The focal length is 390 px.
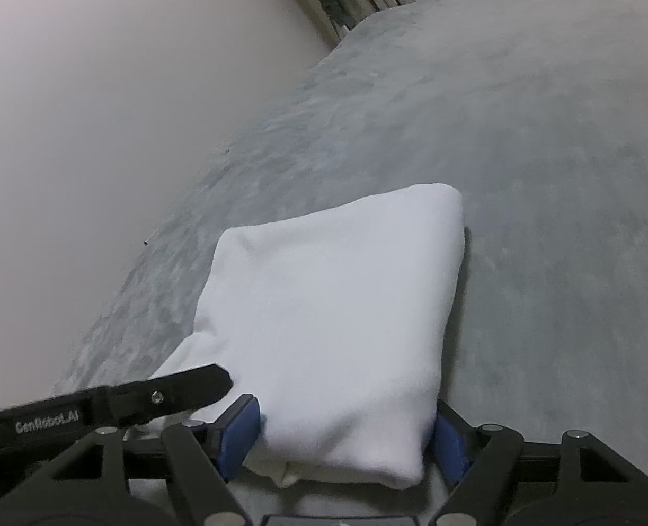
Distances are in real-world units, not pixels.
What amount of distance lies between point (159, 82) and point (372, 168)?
132.4 centimetres

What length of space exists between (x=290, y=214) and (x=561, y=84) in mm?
301

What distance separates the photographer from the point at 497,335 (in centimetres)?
16.8

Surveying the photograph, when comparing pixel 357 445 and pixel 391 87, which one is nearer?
pixel 357 445

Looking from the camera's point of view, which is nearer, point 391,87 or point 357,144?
point 357,144

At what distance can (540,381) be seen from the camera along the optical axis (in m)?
0.139

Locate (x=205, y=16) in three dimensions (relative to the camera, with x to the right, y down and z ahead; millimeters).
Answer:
(-556, -1173, 1516)

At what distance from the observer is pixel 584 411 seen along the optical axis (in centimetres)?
11.8

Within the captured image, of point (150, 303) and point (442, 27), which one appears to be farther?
point (442, 27)

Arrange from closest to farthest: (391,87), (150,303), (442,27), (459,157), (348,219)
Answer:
(348,219), (459,157), (150,303), (391,87), (442,27)

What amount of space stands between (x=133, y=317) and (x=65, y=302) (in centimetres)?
75.8

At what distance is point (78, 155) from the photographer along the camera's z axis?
1.042 m

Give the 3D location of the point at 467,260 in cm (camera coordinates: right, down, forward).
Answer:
(8.2, -0.3, 21.4)

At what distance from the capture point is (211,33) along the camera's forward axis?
5.047 ft

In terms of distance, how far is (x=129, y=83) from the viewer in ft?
3.953

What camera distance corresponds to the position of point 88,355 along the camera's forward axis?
0.421m

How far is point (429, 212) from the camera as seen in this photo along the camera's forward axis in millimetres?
174

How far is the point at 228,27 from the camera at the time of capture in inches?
63.92

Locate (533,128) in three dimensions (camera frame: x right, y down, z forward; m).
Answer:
(0.167, -0.114, 0.273)

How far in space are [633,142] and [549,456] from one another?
24.5 cm

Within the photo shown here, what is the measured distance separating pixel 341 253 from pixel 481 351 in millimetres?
81

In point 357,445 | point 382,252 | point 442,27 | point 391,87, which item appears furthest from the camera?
point 442,27

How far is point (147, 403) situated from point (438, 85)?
0.464 metres
